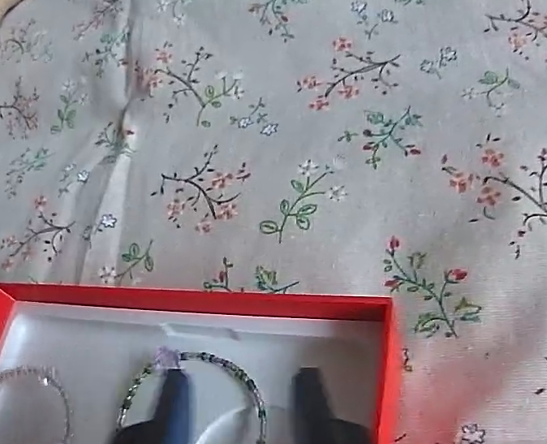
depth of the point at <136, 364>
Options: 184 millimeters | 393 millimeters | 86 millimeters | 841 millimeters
184 millimeters

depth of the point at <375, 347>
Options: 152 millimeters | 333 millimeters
152 millimeters

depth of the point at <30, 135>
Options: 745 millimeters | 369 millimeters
369 millimeters

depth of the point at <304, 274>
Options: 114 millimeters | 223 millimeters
223 millimeters

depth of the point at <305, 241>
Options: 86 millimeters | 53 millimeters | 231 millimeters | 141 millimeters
231 millimeters

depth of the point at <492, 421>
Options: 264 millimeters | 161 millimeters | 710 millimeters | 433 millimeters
161 millimeters

